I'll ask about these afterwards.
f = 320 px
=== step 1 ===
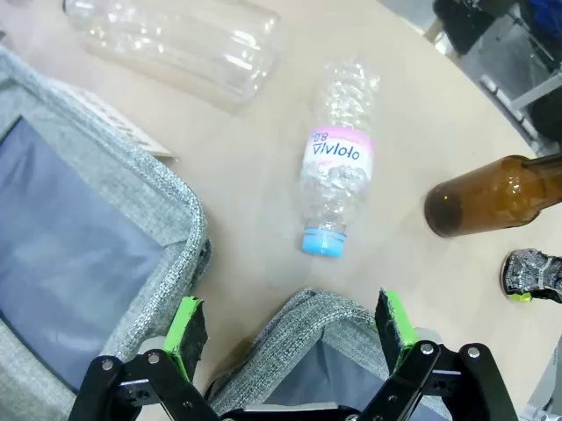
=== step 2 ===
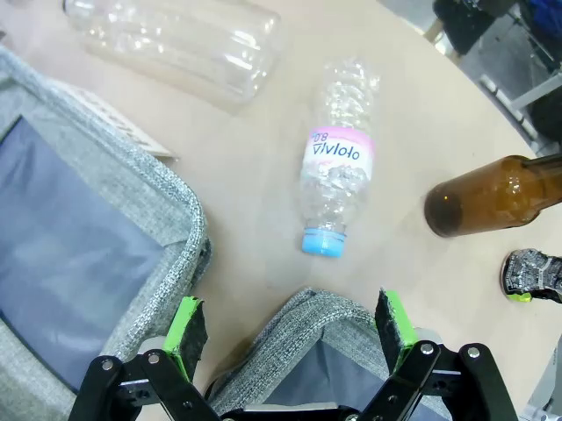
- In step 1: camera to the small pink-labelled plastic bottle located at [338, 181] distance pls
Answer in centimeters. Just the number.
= 23.2
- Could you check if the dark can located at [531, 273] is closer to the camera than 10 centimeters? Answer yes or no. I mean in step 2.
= no
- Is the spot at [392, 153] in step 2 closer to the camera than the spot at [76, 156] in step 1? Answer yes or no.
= no
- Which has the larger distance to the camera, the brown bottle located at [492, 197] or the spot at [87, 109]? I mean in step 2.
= brown bottle located at [492, 197]
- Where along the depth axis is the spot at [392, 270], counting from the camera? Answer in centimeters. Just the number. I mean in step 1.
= 27.6
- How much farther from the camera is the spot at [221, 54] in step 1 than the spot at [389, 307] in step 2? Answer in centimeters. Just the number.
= 14.9
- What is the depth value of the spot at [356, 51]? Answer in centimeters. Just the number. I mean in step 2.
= 30.3
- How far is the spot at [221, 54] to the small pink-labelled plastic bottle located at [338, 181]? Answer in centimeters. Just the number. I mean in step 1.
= 17.2
